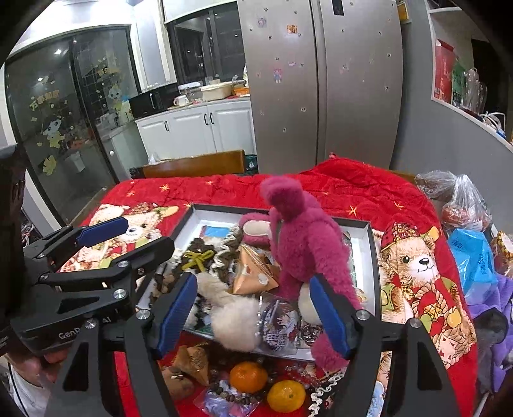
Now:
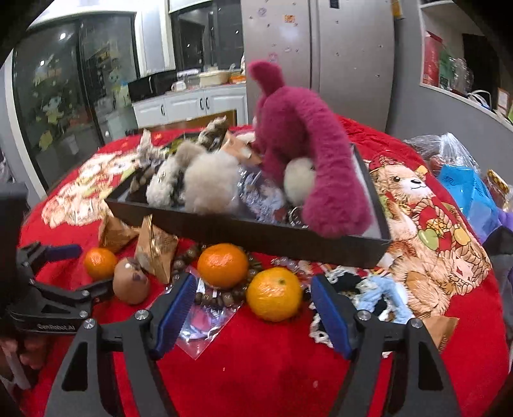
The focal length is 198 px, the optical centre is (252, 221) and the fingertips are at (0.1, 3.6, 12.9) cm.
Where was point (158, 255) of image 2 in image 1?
[197, 371]
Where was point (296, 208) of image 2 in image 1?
[307, 324]
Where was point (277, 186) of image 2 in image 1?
[292, 309]
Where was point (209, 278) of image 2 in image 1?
[240, 389]
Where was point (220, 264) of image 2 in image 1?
[247, 380]
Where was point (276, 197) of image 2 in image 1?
[290, 321]
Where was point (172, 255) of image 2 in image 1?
[207, 365]
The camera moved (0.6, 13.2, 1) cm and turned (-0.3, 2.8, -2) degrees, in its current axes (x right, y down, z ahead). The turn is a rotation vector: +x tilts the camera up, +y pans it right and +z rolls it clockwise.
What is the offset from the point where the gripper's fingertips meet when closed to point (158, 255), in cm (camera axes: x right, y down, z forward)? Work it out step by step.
Match in image 1: (197, 371)
Lens distortion: too large to triangulate
Depth: about 15.1 cm
Right of the camera: about -7.9 cm
Down from the camera: about 2.9 cm
Offset = (right, down, depth) - fingertips = (-7.9, 2.9, 15.1) - (0.1, 3.6, 12.9) = (-8.0, -0.7, 2.2) cm
Between the fingers? no
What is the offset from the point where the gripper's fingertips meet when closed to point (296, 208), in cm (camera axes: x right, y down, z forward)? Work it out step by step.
Match in image 1: (307, 324)
Lens distortion: too large to triangulate
Depth: about 19.0 cm
Right of the camera = (x - centre x) * depth / focal length = (296 - 252) * 19.0 / 198 = 4.2 cm
Down from the camera = (y - centre y) * depth / focal length = (208 - 221) * 19.0 / 198 = -1.2 cm
Offset = (right, down, depth) - fingertips = (4.2, -1.2, 19.0) - (0.1, 3.6, 12.9) = (4.1, -4.8, 6.1) cm
Between the fingers? no
